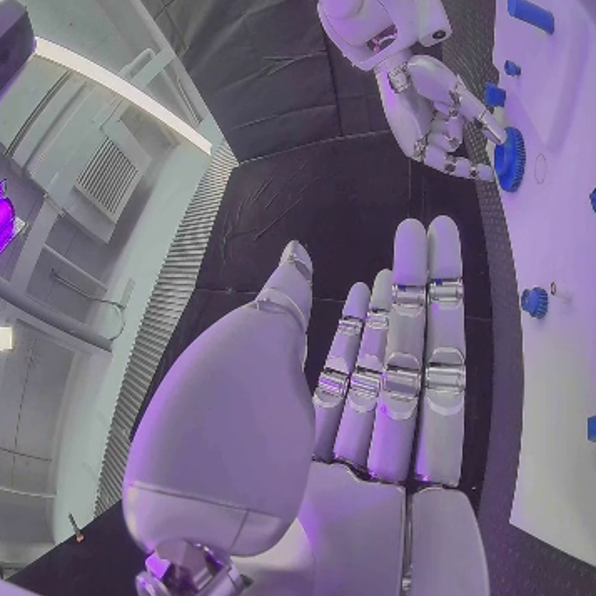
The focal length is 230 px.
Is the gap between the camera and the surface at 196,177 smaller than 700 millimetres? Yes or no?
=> No
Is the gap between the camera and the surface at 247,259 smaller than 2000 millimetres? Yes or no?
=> Yes
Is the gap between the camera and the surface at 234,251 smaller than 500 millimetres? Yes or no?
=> No
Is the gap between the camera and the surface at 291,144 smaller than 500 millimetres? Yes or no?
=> No
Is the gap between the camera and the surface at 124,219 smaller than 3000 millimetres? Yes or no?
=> Yes
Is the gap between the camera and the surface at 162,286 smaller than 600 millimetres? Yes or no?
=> No
